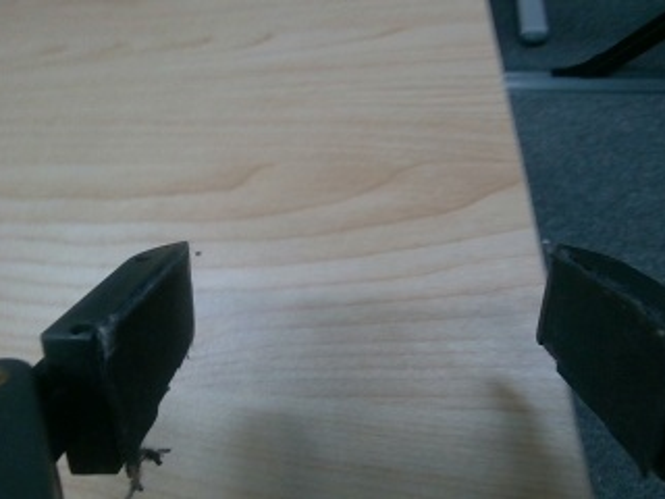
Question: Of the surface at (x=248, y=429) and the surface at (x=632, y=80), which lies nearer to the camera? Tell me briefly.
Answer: That's the surface at (x=248, y=429).

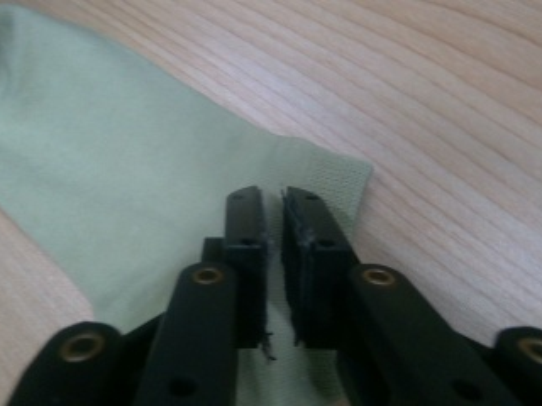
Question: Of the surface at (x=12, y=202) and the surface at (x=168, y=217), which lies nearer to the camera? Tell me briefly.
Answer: That's the surface at (x=168, y=217).

